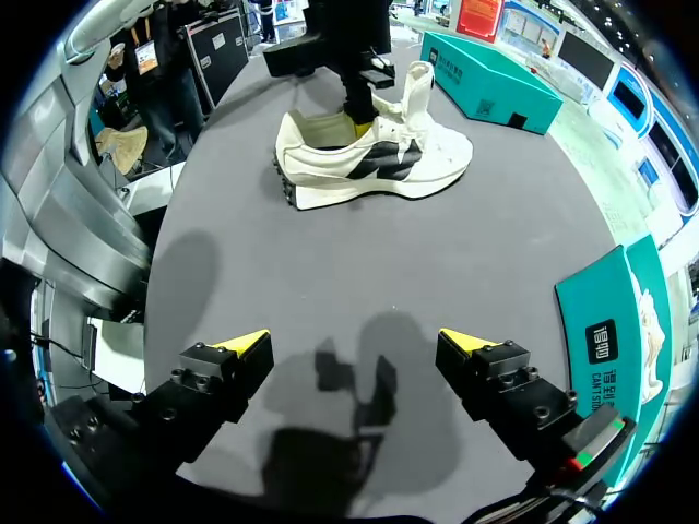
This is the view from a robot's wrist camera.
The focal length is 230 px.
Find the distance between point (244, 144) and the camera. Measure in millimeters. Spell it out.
three hundred seventy millimetres

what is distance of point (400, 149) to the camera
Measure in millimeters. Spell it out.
two hundred fifty-six millimetres

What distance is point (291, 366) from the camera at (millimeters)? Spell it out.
two hundred eighteen millimetres

